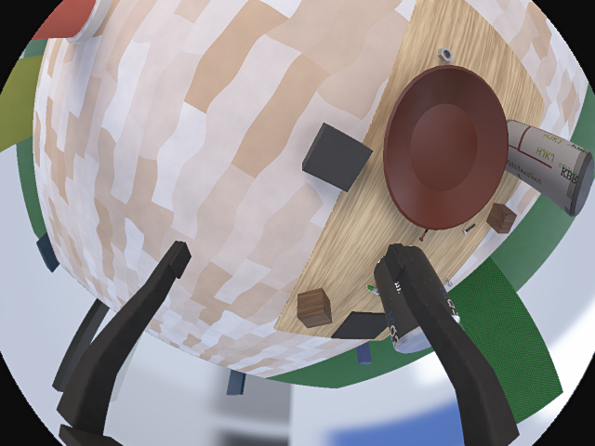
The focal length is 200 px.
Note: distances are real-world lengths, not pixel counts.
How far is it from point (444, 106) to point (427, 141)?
0.041 meters

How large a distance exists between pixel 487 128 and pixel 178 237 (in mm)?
381

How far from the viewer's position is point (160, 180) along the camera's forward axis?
0.184 metres

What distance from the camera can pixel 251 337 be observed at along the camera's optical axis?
368 millimetres

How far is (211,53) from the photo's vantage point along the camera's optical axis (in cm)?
11.8

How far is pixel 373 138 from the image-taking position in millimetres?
157

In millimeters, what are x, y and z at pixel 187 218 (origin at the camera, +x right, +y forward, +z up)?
(-128, 210, 5)

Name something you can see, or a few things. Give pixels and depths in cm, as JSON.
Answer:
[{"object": "plate", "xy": [444, 148], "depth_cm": 15.0}, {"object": "nut", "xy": [447, 55], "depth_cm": 10.0}, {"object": "can", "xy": [397, 306], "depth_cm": 16.9}, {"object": "tile", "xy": [362, 326], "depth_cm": 31.9}, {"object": "block", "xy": [336, 157], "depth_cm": 14.6}]

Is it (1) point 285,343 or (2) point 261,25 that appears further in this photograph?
(1) point 285,343

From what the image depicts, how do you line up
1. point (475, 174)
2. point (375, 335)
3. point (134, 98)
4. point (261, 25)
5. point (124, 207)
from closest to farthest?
point (261, 25)
point (134, 98)
point (475, 174)
point (124, 207)
point (375, 335)

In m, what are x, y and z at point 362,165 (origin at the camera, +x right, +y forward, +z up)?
(0.051, 0.148, 0.045)

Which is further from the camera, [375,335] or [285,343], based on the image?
[285,343]

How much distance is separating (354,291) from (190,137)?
27.6cm

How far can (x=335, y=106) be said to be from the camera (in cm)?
14.6

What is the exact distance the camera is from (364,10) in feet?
0.305

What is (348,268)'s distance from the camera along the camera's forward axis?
24.1 centimetres

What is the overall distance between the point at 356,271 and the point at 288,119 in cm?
19.3

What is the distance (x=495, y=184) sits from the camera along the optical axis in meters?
0.145
